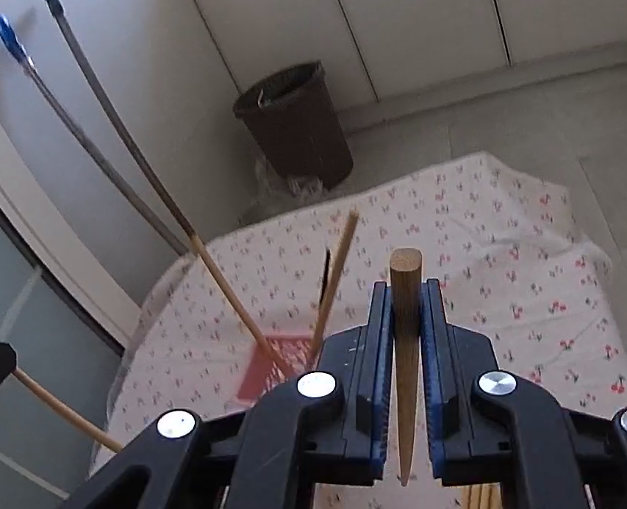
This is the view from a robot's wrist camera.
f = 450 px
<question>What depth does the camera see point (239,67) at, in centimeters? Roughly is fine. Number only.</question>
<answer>127</answer>
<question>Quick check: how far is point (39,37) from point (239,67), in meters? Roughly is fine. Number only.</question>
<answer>0.70</answer>
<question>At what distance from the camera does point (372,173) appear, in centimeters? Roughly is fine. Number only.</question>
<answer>118</answer>
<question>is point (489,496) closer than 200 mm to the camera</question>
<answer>no</answer>
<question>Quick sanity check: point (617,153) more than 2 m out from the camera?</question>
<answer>no</answer>
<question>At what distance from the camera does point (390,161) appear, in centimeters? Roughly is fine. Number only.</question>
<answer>118</answer>
